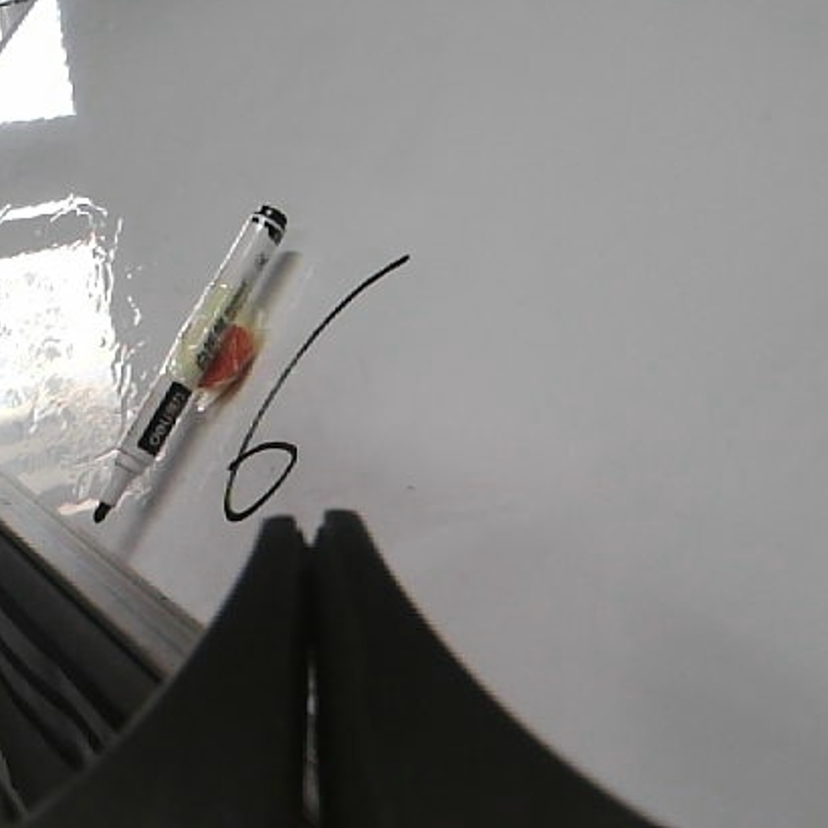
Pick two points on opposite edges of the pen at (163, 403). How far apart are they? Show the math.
Real size ~ 14.3 cm
Edges: (98, 522), (273, 208)
Size in pixels = sqrt((273 - 98)**2 + (522 - 208)**2) = 359 px
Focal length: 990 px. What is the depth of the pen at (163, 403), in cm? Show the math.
Depth = focal length * real size / size in pixels = 990 * 14.3 / 359 = 39.4 cm
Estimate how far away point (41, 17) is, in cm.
90.4
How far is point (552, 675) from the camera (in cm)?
23.4
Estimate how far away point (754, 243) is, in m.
0.261
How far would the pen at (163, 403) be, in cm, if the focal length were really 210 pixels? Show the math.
Depth = focal length * real size / size in pixels = 210 * 14.3 / 359 = 8.4 cm
